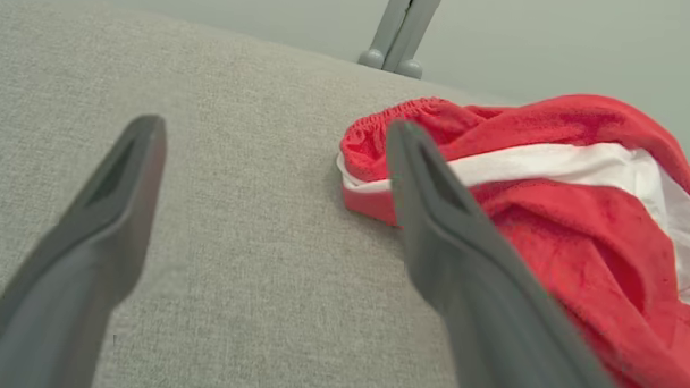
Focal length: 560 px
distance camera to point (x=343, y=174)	320 mm
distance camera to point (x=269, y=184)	319 mm
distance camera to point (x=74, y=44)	359 mm
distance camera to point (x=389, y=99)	459 mm
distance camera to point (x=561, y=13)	872 mm
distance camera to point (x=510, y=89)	936 mm
